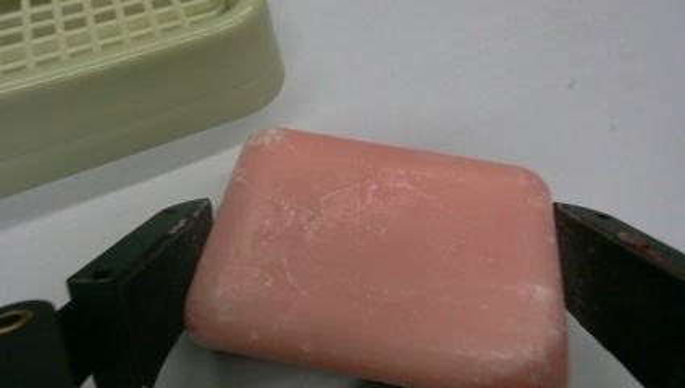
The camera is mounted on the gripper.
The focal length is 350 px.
Input: Given the spot at [162, 18] and the spot at [5, 156], return the one farther from the camera. Answer in a sentence.
Output: It would be the spot at [162, 18].
Input: For this photo, is the spot at [380, 231] or the spot at [661, 117] closer to the camera? Tell me briefly.
Output: The spot at [380, 231], I think.
Input: Who's closer to the camera, the spot at [306, 253] or the spot at [622, 104]? Tell me briefly.
Output: Going with the spot at [306, 253].
Input: depth from camera for the spot at [474, 217]
Tell me briefly.
Output: Roughly 77mm from the viewpoint.
Input: I need the actual distance from the spot at [162, 18] to the spot at [380, 231], not the on-screen one. Tell me briefly.
Output: 112mm
